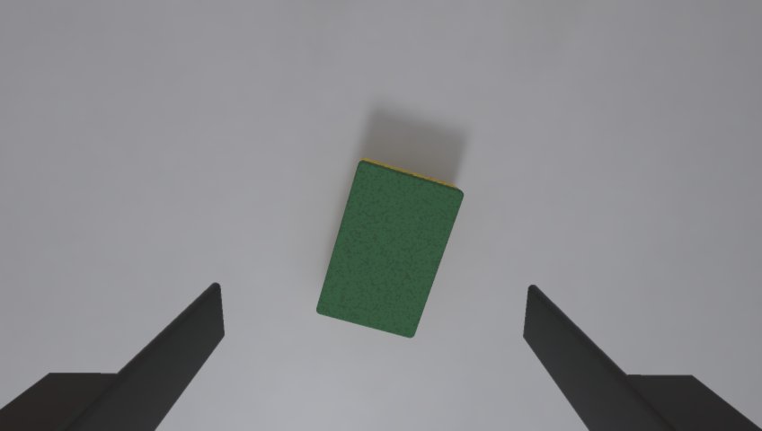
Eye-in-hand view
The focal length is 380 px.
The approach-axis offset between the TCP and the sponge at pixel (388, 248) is 0.070 m.
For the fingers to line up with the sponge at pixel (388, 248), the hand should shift 0.007 m right.
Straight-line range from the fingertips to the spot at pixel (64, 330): 0.220 m.
